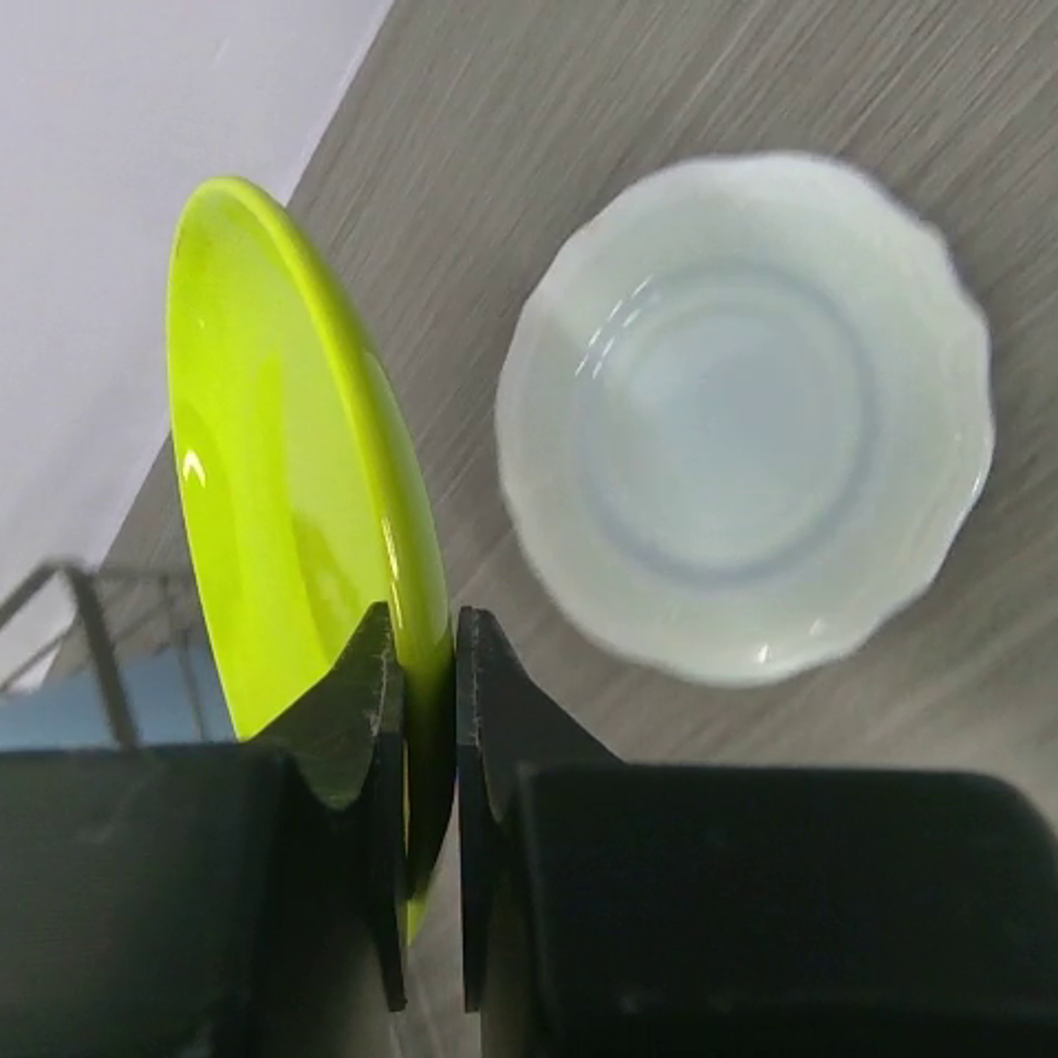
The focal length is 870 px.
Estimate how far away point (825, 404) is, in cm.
23.3
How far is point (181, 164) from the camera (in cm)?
36.6
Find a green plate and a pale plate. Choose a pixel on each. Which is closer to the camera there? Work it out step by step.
Green plate: pixel (287, 505), depth ≈ 19.9 cm
Pale plate: pixel (746, 441), depth ≈ 24.9 cm
Compare the depths: 19.9 < 24.9
Closer to the camera: green plate
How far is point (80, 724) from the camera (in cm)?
36.4
